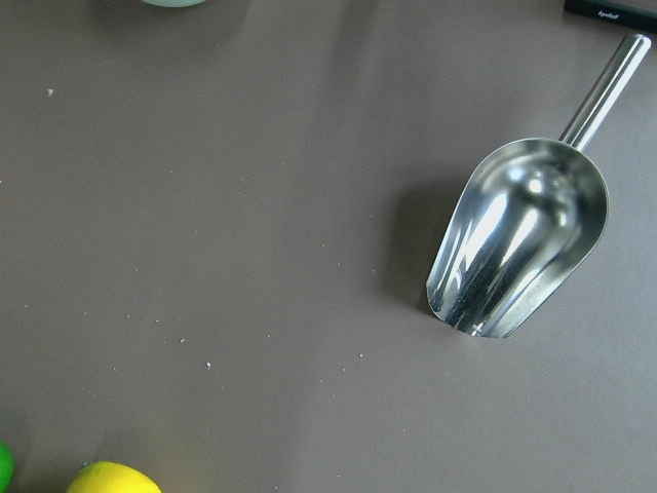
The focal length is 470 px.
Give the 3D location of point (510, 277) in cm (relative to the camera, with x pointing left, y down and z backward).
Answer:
(-13.0, 2.4, -34.0)

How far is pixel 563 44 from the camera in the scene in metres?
0.391

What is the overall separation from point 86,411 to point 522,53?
1.444 feet

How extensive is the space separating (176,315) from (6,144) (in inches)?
7.74

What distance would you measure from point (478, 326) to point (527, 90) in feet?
0.643

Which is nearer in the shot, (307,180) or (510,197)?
(510,197)

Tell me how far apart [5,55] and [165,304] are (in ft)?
0.815

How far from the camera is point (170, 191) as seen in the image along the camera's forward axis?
373 millimetres

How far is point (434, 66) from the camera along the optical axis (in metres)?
0.388

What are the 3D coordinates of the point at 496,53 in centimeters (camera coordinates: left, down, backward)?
(-13.7, -15.7, -39.0)

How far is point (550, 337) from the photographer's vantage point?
357mm

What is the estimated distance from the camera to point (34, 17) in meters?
0.394

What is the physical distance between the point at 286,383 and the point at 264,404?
0.022 meters

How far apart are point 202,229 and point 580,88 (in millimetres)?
324

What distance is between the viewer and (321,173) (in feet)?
1.231

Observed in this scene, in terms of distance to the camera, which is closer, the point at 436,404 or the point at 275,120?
the point at 436,404

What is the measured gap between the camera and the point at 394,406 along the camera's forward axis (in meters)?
0.350

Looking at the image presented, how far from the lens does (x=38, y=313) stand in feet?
1.180

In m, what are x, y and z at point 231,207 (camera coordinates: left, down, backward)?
(0.077, -0.029, -0.371)

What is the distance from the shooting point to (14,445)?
34.7 cm
